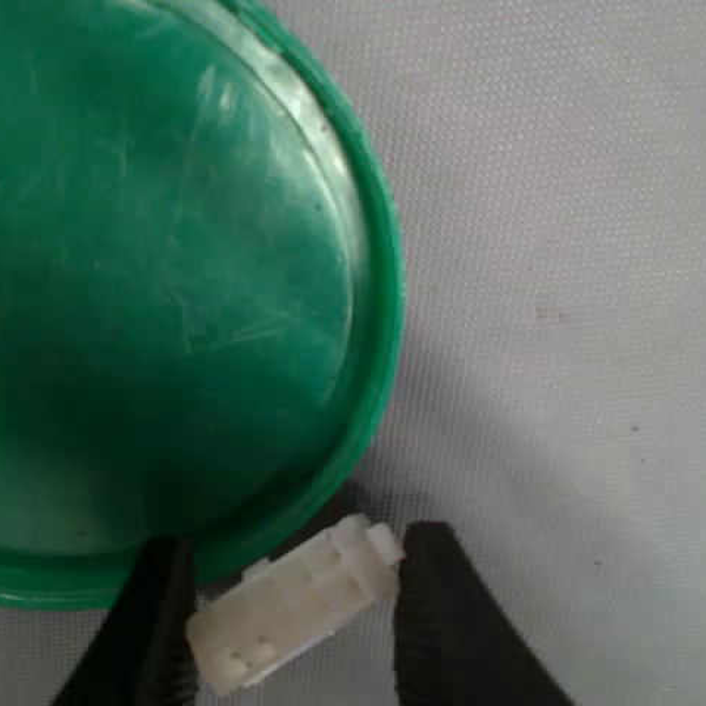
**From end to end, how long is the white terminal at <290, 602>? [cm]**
around 2.7cm

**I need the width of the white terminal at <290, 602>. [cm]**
around 1.0cm

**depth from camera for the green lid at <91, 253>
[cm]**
around 10.4cm

